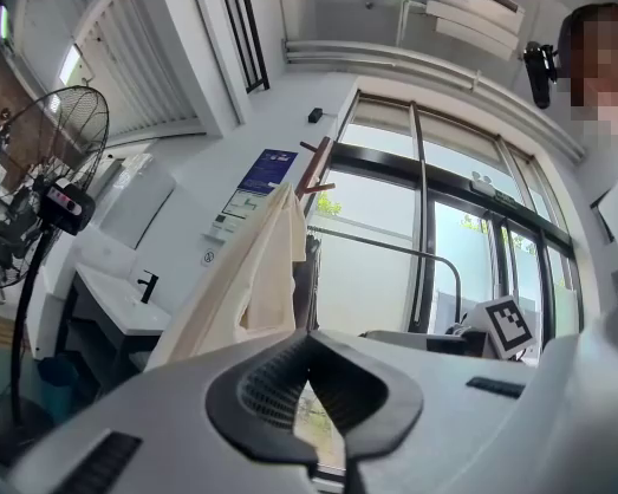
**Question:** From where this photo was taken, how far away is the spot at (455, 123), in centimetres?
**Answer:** The depth is 214.6 centimetres.

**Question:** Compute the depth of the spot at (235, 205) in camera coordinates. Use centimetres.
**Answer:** It's about 112.0 centimetres away.

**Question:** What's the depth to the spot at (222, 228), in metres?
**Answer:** About 1.046 metres.

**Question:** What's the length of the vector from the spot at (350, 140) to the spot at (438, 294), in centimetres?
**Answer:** I get 189.3 centimetres.

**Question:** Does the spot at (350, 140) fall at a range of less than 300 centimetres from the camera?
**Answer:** yes

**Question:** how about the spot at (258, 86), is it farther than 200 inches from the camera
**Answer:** no

